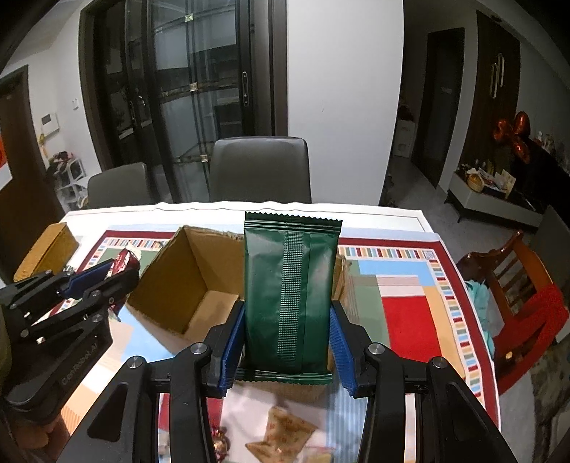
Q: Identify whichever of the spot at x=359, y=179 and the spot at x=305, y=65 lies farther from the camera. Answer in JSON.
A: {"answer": "spot at x=359, y=179"}
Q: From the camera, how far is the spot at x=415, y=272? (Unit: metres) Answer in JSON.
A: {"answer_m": 0.415}
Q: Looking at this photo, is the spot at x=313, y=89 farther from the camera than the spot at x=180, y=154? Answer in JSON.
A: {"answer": false}
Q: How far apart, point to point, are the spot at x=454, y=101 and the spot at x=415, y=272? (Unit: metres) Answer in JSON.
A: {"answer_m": 2.571}
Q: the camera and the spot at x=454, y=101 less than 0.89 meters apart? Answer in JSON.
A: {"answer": false}
